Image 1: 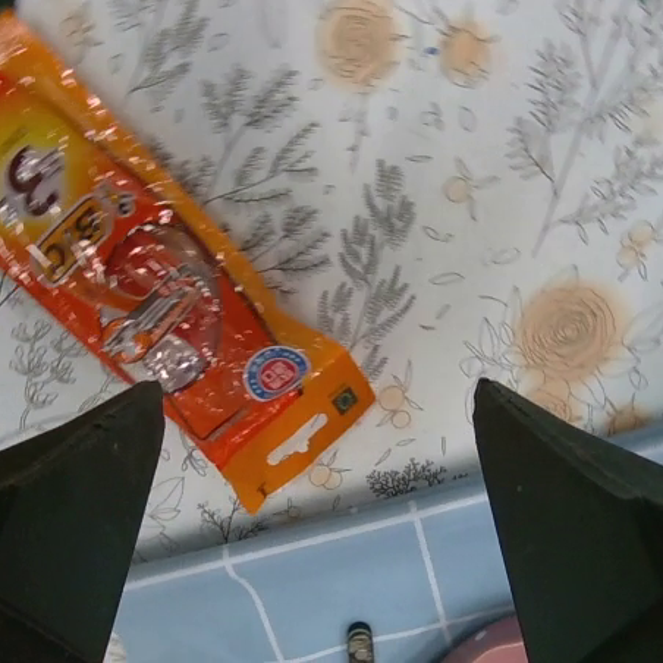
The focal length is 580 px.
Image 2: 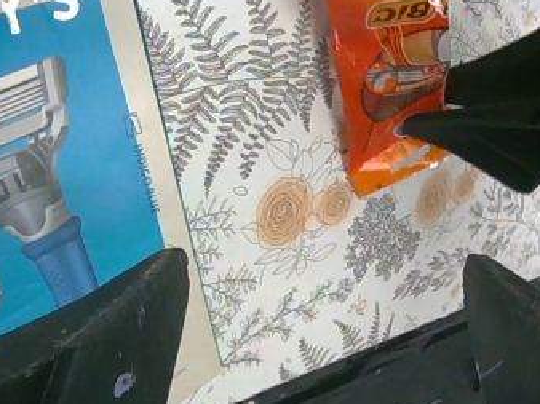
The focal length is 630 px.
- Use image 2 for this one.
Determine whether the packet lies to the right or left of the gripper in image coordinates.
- right
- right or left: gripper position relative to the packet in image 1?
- right
